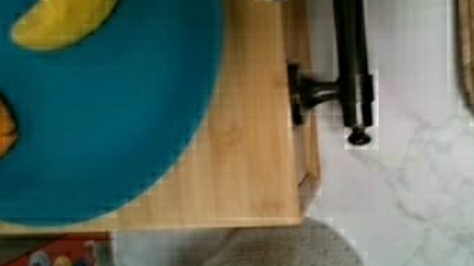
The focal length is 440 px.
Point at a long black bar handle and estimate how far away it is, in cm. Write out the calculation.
Position in the image: (356, 97)
Edge pixels: (337, 45), (367, 42)
Span in pixels = sqrt((367 - 337)^2 + (45 - 42)^2) = 30 px
Actual span: about 2.0 cm
Depth = focal length * actual span / span in pixels = 440 * 2.0 / 30 = 29.3 cm
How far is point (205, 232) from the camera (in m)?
0.420
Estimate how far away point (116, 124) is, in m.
0.278
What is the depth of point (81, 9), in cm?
25.1
